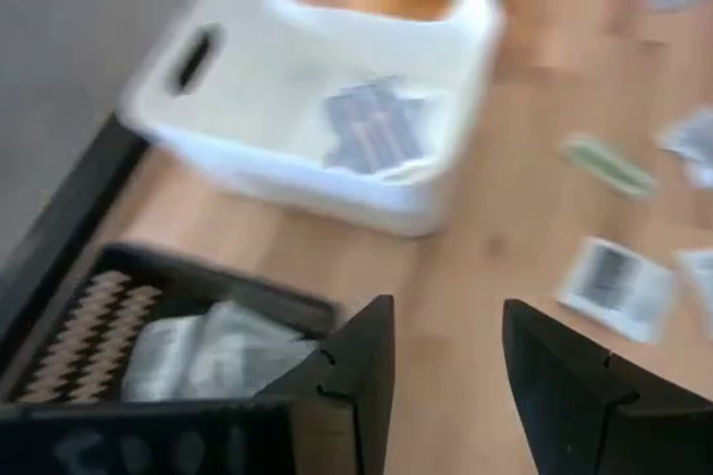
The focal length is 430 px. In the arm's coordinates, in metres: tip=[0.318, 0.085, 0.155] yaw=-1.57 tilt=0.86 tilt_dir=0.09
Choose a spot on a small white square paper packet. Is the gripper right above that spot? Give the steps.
Small white square paper packet: at (617, 288)
Spot straight below the gripper: (460, 402)
Error right in the image ≈ 0.096 m
Error up in the image ≈ 0.061 m
Image right, in the arm's axes = (cos(yaw), sin(yaw)) = (cos(-1.57), sin(-1.57)) = (0.001, -1.000)
Image up, in the arm's axes = (-sin(yaw), cos(yaw)) = (1.000, 0.001)
Move = error right × image right + error up × image up = 0.096 × (0.001, -1.000) + 0.061 × (1.000, 0.001) = (0.061, -0.096) m
Target = tip + move = (0.318, 0.085) + (0.061, -0.096) = (0.379, -0.011) m
Distance to move = √(0.061² + (-0.096)²) = 0.114 m
Lined up (within 0.02 m)? 0.114 ≥ 0.02, so no
